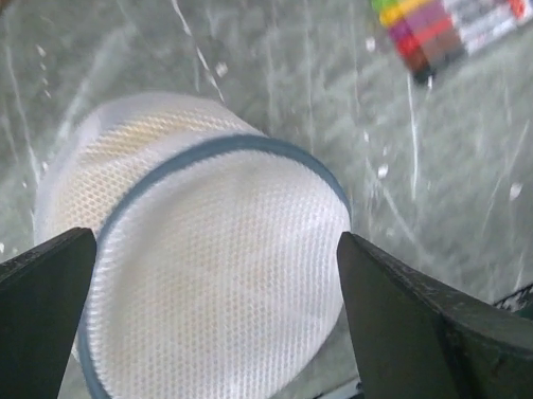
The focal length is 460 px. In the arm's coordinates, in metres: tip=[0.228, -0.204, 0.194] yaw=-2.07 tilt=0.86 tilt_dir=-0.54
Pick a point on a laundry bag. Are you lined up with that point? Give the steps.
Laundry bag: at (211, 205)
Going straight down, the gripper lands at: (213, 213)
Gap right in the image ≈ -0.001 m
Gap up in the image ≈ 0.004 m
Image right, in the arm's axes = (cos(yaw), sin(yaw)) = (cos(-2.07), sin(-2.07)) = (-0.479, -0.878)
Image up, in the arm's axes = (-sin(yaw), cos(yaw)) = (0.878, -0.479)
Move = gap right × image right + gap up × image up = -0.001 × (-0.479, -0.878) + 0.004 × (0.878, -0.479) = (0.004, -0.001) m
New position = tip + move = (0.228, -0.204) + (0.004, -0.001) = (0.232, -0.205) m
Length of the move = √(0.004² + (-0.001)²) = 0.004 m
Lined up (within 0.02 m)? 0.004 < 0.02, so yes
